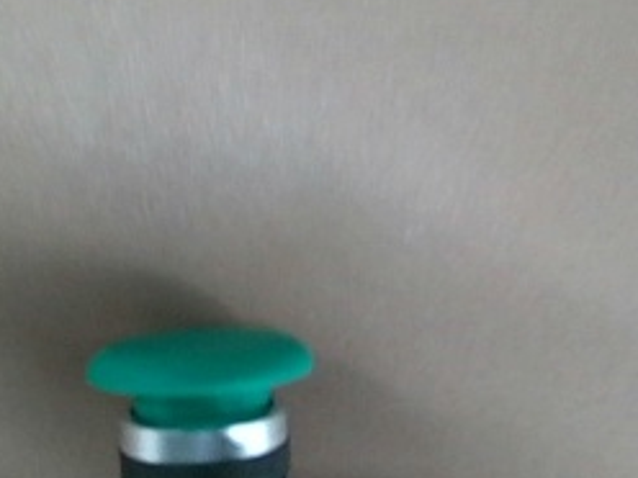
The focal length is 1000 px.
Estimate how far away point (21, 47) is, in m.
0.19
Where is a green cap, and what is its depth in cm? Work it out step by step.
Position in the image: (199, 376)
Edge pixels: (96, 386), (309, 370)
Apparent size = sqrt((309 - 96)^2 + (386 - 370)^2) = 214 px
True size ≈ 3.7 cm
Depth = focal length * true size / apparent size = 1000 * 3.7 / 214 = 17.3 cm
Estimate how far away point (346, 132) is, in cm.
19.5
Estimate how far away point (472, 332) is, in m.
0.20
